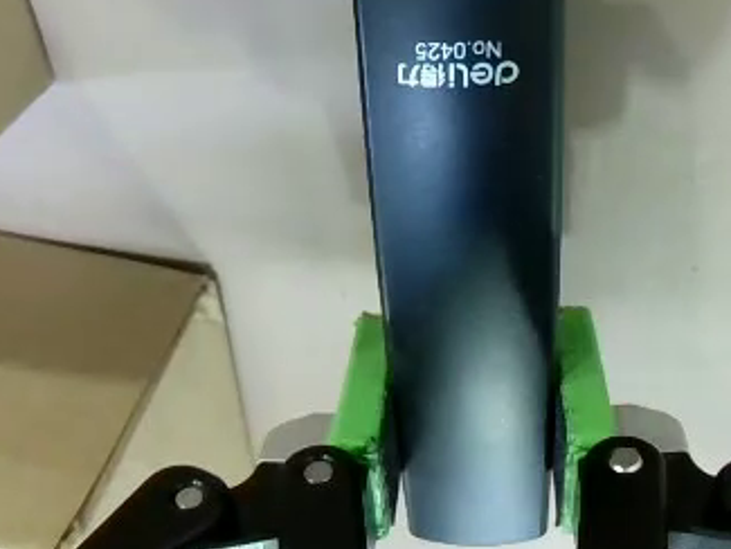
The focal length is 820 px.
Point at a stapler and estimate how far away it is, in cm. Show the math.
Location: (459, 172)
Endpoints: (371, 212), (560, 210)
Apparent span = √((560 - 371)² + (212 - 210)²) = 189 px
True span ≈ 2.7 cm
Depth = focal length · true span / apparent span = 820 · 2.7 / 189 = 11.7 cm
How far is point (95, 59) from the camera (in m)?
0.162
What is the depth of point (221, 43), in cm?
15.5
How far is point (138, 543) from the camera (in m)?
0.092
